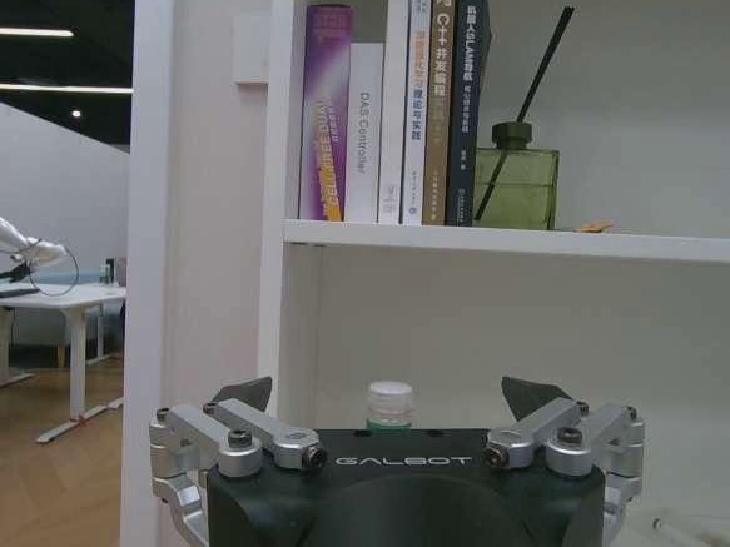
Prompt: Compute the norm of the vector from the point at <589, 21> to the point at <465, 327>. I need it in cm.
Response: About 41.1 cm.

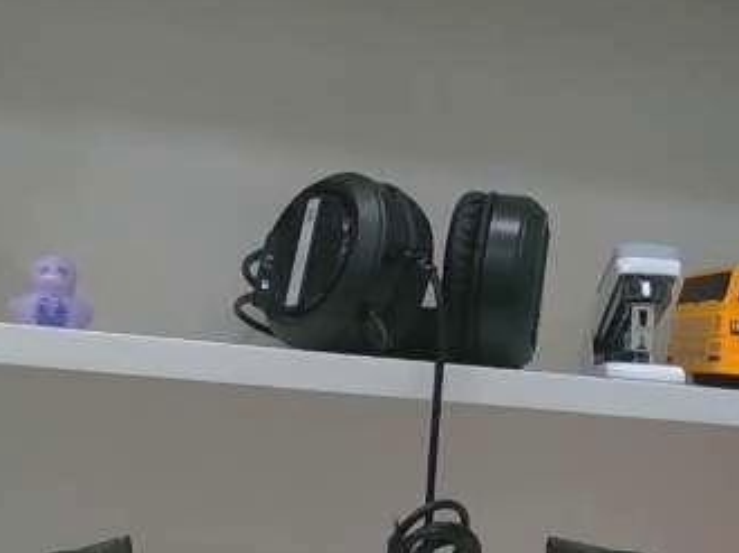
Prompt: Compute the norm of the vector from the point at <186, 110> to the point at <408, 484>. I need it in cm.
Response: About 31.8 cm.

